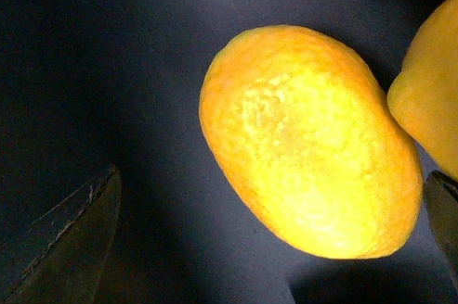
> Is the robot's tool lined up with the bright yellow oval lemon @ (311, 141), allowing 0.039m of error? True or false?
true
